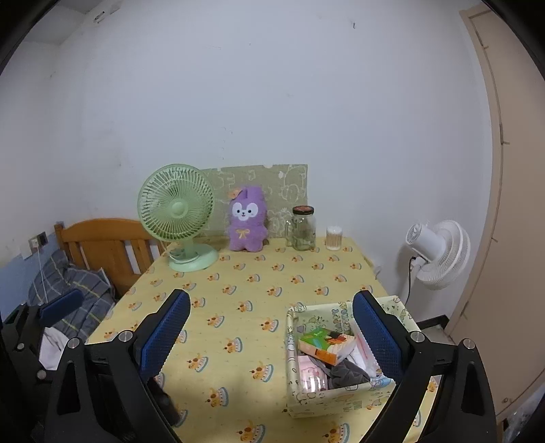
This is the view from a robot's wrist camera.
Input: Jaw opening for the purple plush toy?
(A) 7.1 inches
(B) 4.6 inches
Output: (B)
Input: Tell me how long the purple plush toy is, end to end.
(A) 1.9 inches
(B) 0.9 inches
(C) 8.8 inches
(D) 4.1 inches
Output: (C)
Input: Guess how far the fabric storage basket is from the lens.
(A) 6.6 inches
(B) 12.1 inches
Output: (B)
